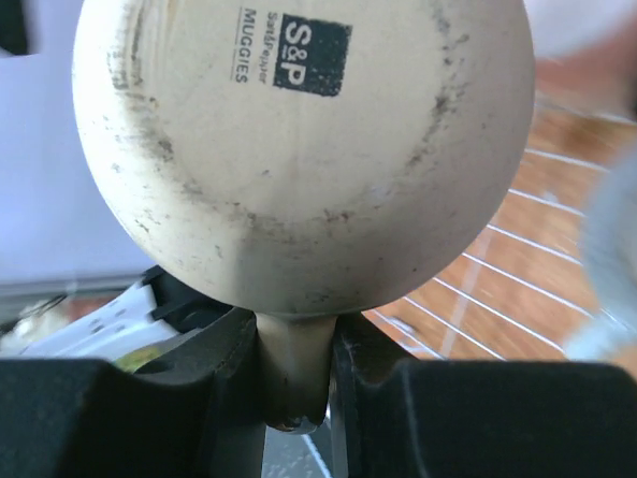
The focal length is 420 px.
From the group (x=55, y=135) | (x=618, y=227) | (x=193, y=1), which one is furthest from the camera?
(x=55, y=135)

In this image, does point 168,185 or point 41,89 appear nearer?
point 168,185

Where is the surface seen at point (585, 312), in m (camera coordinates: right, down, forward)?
(0.177, 0.048, 0.274)

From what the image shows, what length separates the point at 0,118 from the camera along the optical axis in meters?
0.545

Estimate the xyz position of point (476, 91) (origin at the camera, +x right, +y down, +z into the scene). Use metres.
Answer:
(0.027, -0.025, 0.070)

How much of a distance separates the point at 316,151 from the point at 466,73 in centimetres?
2.8

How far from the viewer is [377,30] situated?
2.63 inches

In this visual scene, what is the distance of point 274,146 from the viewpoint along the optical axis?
0.229ft

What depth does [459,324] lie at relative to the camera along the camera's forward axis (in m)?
0.347

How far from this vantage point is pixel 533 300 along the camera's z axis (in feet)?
0.986

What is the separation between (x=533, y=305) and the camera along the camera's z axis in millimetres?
301

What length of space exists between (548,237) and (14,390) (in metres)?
0.319

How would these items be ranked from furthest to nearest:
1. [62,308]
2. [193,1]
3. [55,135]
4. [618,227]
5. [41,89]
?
[62,308]
[55,135]
[41,89]
[618,227]
[193,1]

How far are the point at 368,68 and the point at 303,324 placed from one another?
0.186 feet

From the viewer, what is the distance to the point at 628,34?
147 millimetres

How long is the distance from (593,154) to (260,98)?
277 mm

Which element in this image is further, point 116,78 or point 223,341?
point 223,341

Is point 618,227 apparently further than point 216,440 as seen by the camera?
Yes

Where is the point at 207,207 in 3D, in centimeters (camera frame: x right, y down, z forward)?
(-1.9, -0.5, 7.3)

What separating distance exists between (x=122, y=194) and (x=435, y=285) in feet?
1.054

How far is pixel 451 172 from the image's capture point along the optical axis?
73 mm

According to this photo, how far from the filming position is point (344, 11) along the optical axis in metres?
0.066

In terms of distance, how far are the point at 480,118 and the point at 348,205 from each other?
27mm
